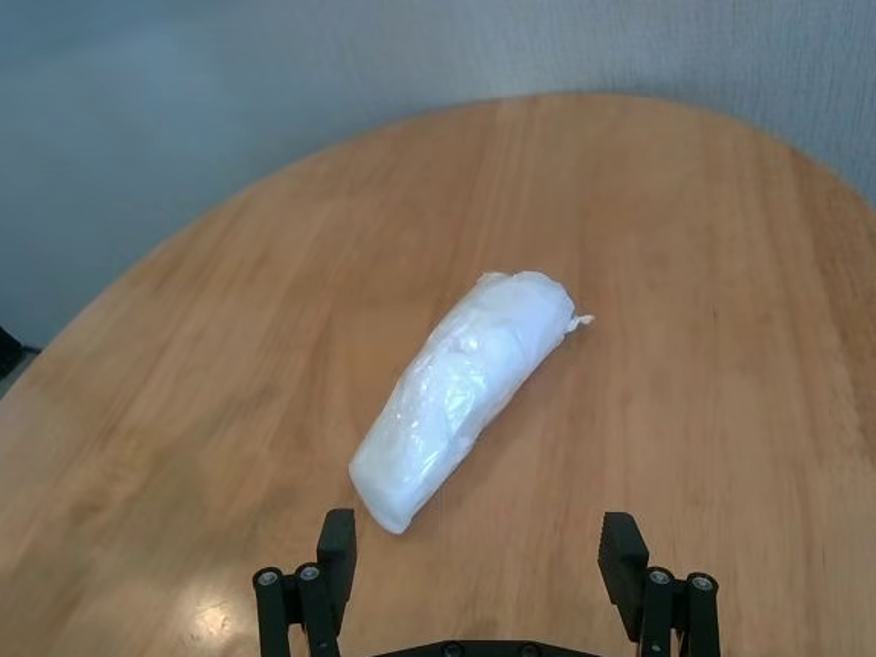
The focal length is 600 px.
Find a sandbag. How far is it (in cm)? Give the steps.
Position in the image: (463, 397)
Endpoints: (361, 494), (552, 279)
Apparent size = √((552 - 361)² + (494 - 279)²) = 288 px
Actual size ≈ 13.4 cm
Distance = focal length × actual size / apparent size = 600 × 13.4 / 288 = 27.9 cm
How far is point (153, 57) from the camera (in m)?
0.660
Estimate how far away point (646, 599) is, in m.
0.133
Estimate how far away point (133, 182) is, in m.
0.894
